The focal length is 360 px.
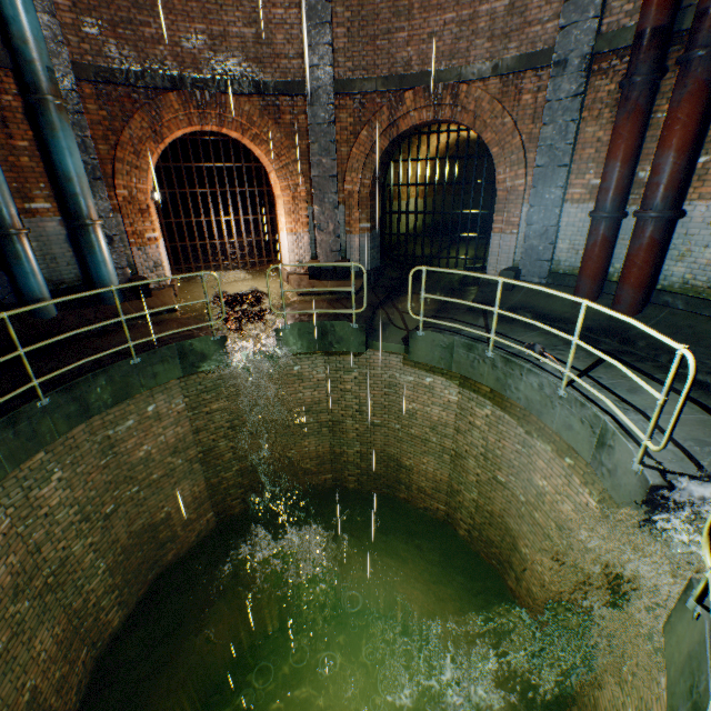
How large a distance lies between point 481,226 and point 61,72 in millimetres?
20506

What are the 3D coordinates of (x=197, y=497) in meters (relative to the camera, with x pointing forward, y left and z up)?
(8.24, 3.67, -3.28)

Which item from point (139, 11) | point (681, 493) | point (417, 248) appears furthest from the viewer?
point (417, 248)

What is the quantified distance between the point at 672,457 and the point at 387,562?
30.4 feet

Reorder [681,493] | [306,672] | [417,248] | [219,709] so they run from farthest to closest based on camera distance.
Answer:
1. [417,248]
2. [306,672]
3. [219,709]
4. [681,493]

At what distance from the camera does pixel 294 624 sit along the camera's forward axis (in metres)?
11.7

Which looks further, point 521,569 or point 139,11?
point 139,11

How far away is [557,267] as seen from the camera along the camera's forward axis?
8102 mm

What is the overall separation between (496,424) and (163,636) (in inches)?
347

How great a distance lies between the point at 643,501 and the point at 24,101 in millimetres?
11502

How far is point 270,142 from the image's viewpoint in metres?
8.98

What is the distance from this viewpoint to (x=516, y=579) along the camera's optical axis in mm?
7000

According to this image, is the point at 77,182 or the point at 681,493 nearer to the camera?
the point at 681,493

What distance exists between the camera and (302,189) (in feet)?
31.1

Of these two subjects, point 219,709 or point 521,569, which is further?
point 219,709

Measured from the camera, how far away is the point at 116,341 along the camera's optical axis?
22.2 ft

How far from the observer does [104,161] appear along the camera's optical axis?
7.83m

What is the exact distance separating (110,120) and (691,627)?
1151 cm

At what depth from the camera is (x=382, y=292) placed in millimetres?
9867

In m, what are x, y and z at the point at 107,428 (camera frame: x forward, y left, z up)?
(6.27, 4.38, -1.28)

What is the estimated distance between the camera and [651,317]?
643 centimetres

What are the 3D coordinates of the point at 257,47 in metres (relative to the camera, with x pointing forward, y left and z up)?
(8.27, 2.29, 7.17)

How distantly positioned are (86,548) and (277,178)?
9042mm
